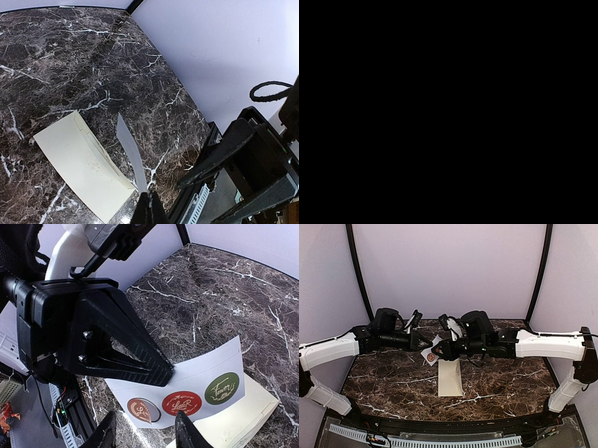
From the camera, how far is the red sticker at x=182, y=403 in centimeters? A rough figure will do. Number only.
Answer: 12
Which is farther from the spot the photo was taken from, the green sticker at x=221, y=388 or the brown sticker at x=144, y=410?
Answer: brown sticker
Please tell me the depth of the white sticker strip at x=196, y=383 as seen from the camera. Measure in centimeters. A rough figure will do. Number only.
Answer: 11
